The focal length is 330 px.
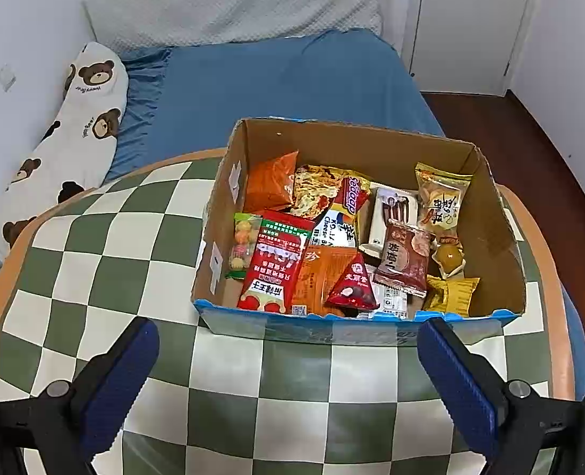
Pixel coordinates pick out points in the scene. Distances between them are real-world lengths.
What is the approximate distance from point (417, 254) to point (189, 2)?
1575 mm

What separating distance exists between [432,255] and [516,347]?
181mm

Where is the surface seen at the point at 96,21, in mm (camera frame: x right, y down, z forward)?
(-1014, -1108, 1190)

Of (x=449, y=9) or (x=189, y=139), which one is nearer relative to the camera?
(x=189, y=139)

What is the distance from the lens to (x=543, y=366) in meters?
0.326

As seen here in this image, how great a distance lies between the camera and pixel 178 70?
1267 mm

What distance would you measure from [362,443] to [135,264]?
352 millimetres

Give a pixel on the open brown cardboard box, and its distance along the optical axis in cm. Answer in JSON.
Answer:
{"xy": [365, 142], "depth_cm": 41.3}

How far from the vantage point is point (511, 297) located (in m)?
0.304

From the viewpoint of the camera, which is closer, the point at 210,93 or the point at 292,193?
the point at 292,193

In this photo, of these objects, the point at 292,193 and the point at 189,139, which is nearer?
the point at 292,193

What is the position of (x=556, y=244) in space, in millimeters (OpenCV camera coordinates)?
(1317, 53, 1244)

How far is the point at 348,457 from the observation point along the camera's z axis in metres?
0.304

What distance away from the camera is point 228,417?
31.9 centimetres

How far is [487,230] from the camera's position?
1.214 ft

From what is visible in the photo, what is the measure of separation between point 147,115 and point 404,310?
1.176 m

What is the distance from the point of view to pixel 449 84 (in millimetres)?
1825

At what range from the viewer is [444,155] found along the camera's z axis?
16.35 inches

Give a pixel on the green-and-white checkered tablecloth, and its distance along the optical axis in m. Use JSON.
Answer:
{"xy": [231, 397], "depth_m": 0.329}
